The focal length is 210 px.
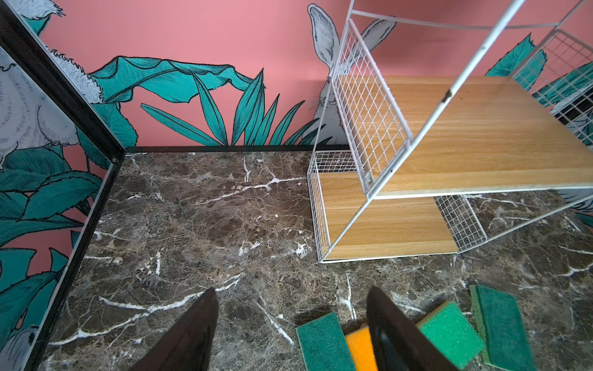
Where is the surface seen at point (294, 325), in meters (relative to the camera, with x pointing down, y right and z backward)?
(0.231, 0.007, -0.351)

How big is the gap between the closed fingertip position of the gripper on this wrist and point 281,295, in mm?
315

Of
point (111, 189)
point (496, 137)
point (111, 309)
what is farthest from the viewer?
point (111, 189)

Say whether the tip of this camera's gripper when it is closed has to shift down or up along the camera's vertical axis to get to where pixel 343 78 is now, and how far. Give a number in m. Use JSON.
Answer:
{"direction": "up", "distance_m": 0.190}

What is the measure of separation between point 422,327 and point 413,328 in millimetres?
382

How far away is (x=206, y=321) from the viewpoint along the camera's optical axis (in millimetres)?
82

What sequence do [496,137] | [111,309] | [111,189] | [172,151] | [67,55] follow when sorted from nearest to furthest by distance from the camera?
[496,137] < [111,309] < [67,55] < [111,189] < [172,151]

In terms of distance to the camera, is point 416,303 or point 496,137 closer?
point 496,137

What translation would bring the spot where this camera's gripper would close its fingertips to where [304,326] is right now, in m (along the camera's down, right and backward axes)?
(0.171, 0.023, -0.240)

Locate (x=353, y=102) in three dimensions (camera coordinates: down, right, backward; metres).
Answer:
(-0.096, 0.085, -0.279)

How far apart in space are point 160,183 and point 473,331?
0.656 metres

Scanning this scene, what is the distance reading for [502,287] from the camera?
0.414 m

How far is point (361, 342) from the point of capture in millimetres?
330

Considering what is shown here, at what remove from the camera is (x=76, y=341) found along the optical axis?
31.8cm

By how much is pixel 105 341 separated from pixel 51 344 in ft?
0.246

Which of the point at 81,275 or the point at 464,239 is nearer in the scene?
the point at 81,275

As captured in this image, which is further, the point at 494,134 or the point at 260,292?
the point at 260,292

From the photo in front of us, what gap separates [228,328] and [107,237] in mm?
284

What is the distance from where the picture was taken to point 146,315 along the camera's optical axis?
1.120 ft

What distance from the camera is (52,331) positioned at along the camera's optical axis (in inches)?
12.66

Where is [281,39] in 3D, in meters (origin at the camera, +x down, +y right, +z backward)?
(-0.238, -0.016, -0.381)

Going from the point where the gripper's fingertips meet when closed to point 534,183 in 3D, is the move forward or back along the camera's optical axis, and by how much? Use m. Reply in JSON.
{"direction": "forward", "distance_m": 0.132}

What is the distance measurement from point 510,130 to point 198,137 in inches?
23.18

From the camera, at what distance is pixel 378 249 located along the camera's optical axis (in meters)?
0.419

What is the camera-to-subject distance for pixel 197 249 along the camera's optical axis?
404 millimetres

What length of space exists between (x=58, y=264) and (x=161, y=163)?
0.253 m

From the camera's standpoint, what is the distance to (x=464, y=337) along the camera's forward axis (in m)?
0.347
